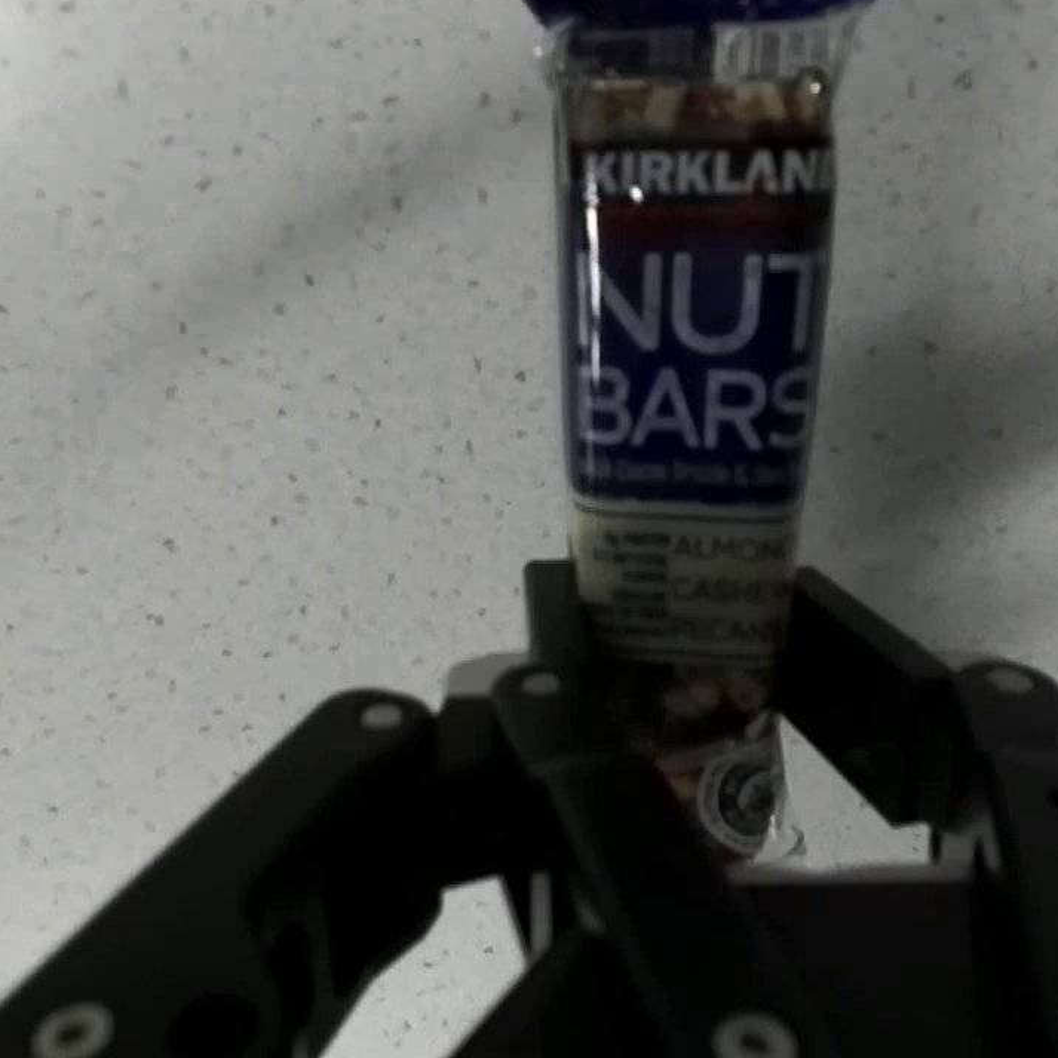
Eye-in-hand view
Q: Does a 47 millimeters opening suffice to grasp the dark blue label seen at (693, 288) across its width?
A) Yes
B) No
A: A) Yes
